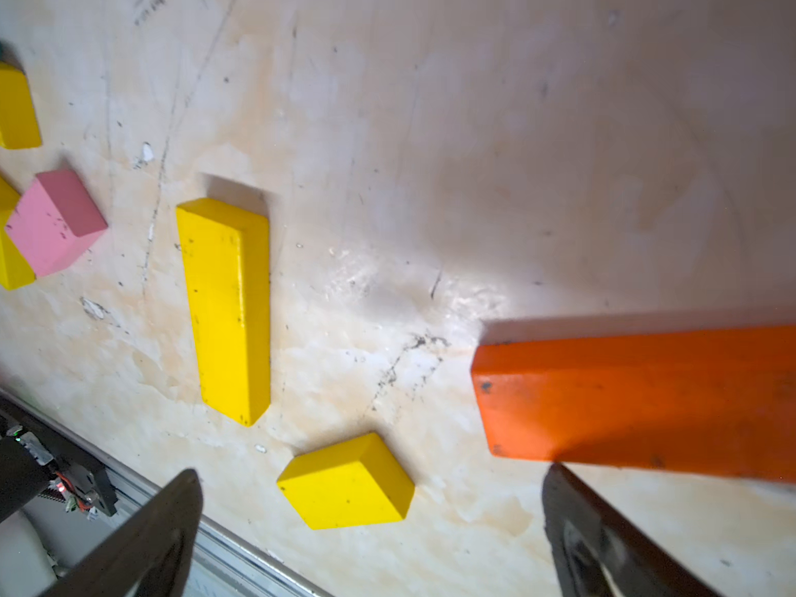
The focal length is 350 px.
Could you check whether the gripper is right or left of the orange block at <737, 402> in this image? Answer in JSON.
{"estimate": "left"}
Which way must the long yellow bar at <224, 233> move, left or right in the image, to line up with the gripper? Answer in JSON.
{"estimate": "right"}
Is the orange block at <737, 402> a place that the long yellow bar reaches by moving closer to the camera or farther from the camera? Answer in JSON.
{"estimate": "closer"}
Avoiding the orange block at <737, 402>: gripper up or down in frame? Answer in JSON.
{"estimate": "down"}
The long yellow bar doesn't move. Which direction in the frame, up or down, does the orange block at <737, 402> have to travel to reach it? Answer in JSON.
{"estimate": "up"}
